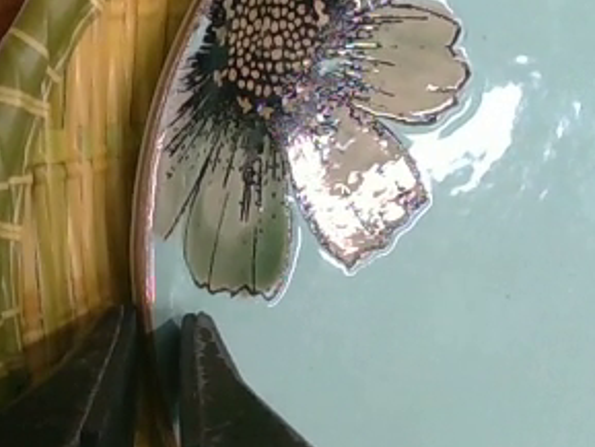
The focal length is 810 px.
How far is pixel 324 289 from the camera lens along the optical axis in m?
0.170

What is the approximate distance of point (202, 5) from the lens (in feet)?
0.461

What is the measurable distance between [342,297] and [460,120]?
51mm

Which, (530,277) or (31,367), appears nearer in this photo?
(31,367)

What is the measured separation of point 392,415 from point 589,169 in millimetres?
82

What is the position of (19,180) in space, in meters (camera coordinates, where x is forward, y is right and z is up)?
(0.127, -0.046, 0.007)

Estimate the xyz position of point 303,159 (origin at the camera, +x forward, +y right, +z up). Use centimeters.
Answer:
(16.4, 0.1, 1.3)

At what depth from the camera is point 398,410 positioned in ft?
0.605

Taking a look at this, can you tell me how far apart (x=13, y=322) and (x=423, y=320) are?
0.313 feet

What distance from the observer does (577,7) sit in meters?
0.199

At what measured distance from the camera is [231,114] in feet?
0.493

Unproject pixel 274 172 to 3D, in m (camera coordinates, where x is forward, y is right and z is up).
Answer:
(0.160, -0.005, 0.010)

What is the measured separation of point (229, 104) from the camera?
0.491ft

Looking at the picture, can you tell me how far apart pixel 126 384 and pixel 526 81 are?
0.125m

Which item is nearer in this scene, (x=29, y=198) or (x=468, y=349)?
(x=29, y=198)

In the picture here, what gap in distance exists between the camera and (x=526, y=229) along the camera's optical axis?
7.96 inches

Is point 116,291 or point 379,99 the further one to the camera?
point 379,99

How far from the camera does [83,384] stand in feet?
0.352

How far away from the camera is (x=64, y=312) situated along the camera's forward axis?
0.135 meters

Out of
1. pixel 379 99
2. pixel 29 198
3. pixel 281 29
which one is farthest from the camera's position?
pixel 379 99

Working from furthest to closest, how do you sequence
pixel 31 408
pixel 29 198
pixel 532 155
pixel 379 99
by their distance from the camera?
pixel 532 155, pixel 379 99, pixel 29 198, pixel 31 408

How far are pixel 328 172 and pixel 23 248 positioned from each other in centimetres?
6.7

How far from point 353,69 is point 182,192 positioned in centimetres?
4.9
